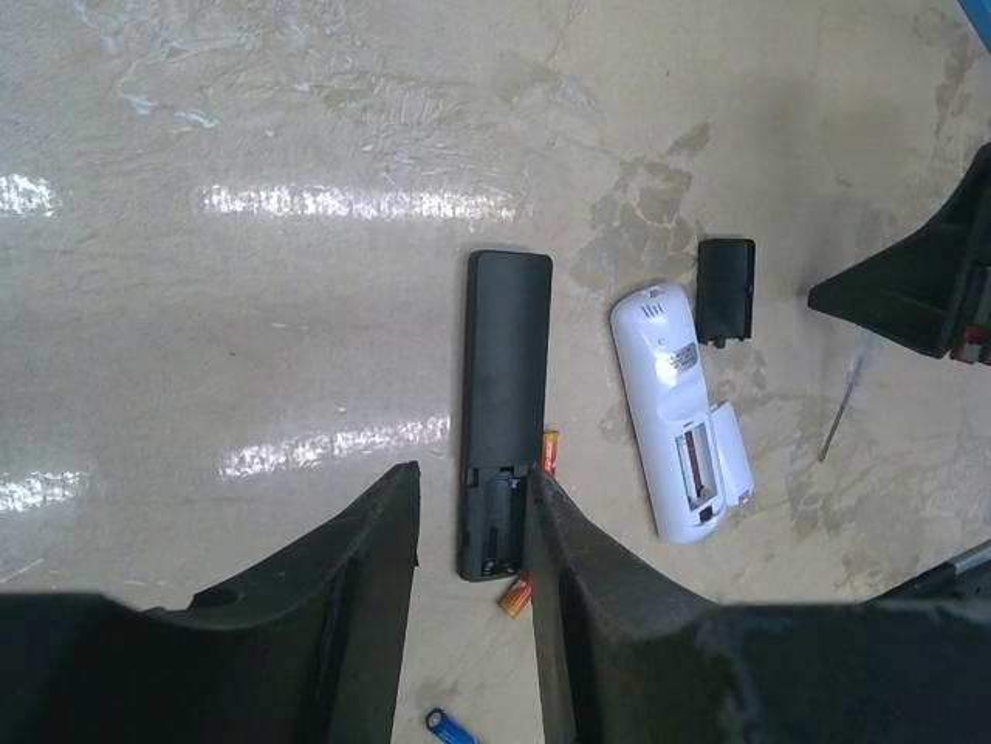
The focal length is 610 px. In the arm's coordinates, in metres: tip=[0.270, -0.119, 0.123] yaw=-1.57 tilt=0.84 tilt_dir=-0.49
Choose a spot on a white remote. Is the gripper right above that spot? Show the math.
White remote: at (669, 388)
Where the gripper would land: (355, 406)
Error right in the picture ≈ 0.152 m
Error up in the picture ≈ 0.000 m
Picture right, in the arm's axes = (cos(yaw), sin(yaw)) = (cos(-1.57), sin(-1.57)) = (0.001, -1.000)
Picture up, in the arm's axes = (-sin(yaw), cos(yaw)) = (1.000, 0.001)
Move = error right * picture right + error up * picture up = 0.152 * (0.001, -1.000) + 0.000 * (1.000, 0.001) = (0.000, -0.152) m
New position = tip + move = (0.270, -0.119) + (0.000, -0.152) = (0.270, -0.271) m
Length of the move = sqrt(0.000^2 + (-0.152)^2) = 0.152 m
Lined up (within 0.02 m)? 0.152 >= 0.02, so no
